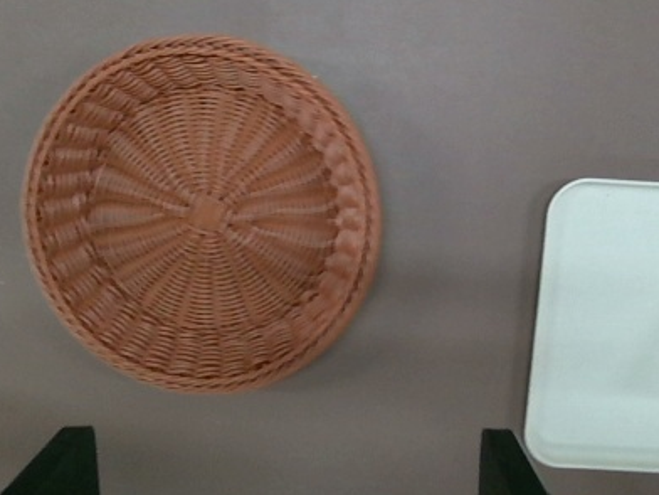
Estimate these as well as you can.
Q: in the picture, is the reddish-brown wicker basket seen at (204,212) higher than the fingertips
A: yes
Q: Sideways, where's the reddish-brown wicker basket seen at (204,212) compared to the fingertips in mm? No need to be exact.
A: 106 millimetres to the left
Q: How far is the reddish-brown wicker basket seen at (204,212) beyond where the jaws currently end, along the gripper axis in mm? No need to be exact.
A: 411 millimetres
